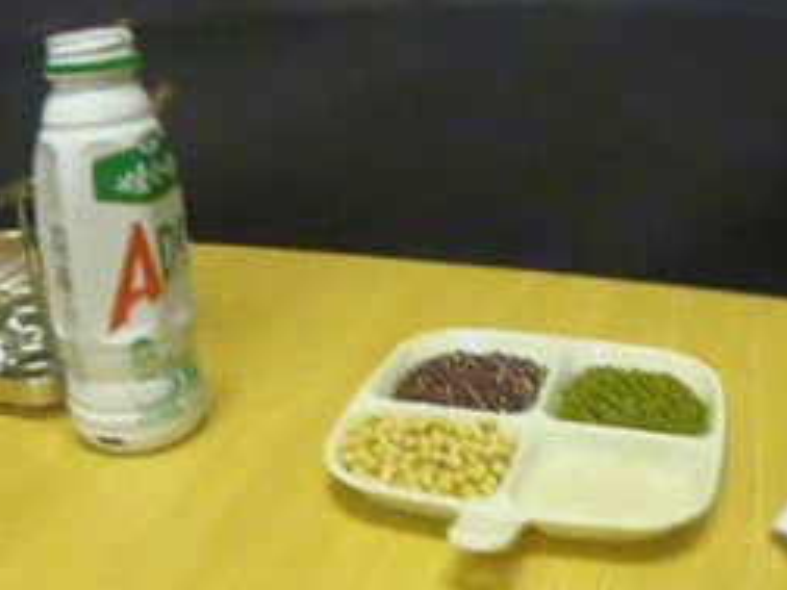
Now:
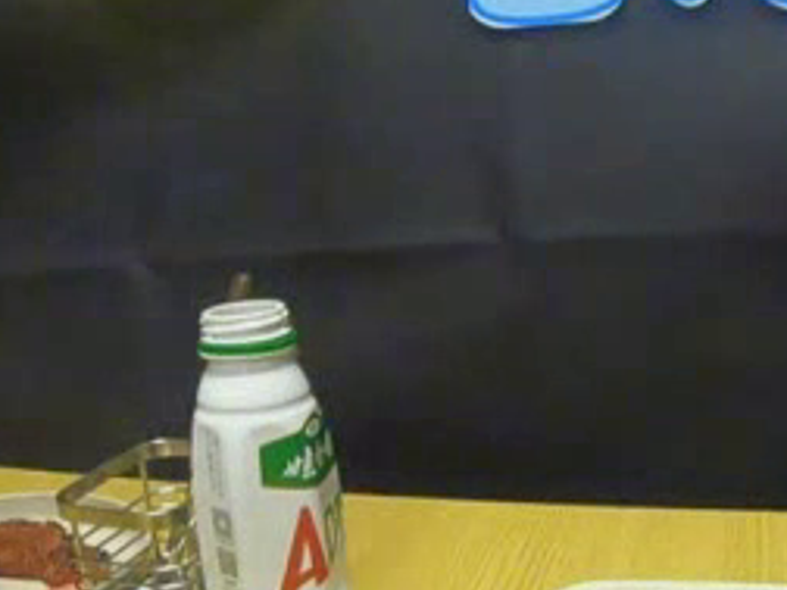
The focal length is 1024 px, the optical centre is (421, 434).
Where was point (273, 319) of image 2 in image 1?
[115, 41]
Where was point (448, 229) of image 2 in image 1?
[361, 1]
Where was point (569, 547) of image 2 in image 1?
[448, 302]
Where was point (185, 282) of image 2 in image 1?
hidden
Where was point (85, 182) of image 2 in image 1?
out of view
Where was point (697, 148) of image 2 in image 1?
out of view
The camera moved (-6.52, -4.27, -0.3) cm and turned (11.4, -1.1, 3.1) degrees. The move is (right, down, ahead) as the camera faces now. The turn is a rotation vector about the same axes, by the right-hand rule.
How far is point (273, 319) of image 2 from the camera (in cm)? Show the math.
Match in image 1: (115, 41)
Lens distortion: too large to triangulate
Estimated depth ≈ 41.6 cm
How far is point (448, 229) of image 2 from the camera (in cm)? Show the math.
Match in image 1: (361, 1)
Lens distortion: too large to triangulate
Estimated depth ≈ 74.6 cm
